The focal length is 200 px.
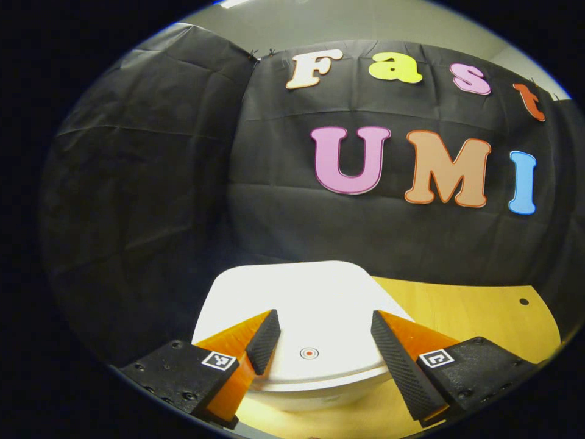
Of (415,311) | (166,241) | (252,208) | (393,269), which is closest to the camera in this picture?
(415,311)

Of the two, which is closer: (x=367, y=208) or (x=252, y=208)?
(x=367, y=208)

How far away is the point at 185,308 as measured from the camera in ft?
2.03

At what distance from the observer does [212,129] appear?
27.17 inches

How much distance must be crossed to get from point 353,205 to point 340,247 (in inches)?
7.94

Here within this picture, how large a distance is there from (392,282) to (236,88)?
3.931ft

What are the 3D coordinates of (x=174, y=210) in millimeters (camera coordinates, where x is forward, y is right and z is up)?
(595, -423, 38)

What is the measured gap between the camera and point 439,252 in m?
0.57

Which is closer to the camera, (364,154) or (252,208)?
(364,154)

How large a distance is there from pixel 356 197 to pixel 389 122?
35.8cm

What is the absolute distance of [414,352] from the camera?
0.06m

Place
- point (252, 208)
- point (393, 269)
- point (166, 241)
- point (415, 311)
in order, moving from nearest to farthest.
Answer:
point (415, 311)
point (166, 241)
point (393, 269)
point (252, 208)

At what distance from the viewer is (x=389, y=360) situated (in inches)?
3.02

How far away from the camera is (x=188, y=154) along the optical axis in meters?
0.61

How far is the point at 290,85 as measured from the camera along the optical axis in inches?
27.84

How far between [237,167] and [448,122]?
0.93 meters

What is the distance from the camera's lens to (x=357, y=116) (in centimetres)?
61.7

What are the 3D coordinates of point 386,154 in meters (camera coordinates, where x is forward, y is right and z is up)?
(0.603, 0.330, 0.272)

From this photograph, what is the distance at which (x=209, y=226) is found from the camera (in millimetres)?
787

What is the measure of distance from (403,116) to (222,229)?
3.088 feet

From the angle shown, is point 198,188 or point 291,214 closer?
point 198,188

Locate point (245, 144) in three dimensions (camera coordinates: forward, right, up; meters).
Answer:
(0.843, -0.234, 0.404)

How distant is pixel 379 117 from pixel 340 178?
32.1 cm
